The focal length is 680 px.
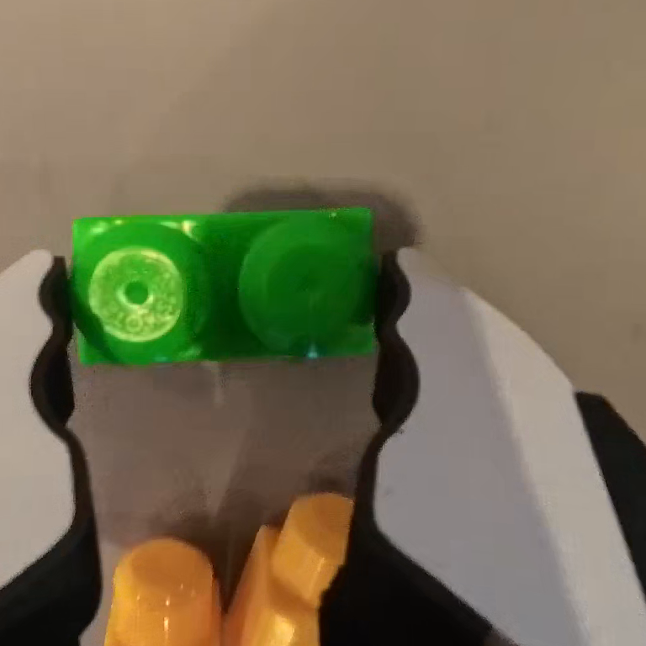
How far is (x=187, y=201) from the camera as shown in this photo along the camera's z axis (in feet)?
0.512

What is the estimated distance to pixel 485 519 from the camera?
7.7cm

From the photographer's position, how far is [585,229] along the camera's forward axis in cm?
17.3

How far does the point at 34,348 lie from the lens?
0.304 ft

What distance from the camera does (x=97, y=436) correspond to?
0.586ft

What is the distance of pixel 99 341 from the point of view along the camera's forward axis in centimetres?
12.1

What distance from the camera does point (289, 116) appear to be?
0.152 m
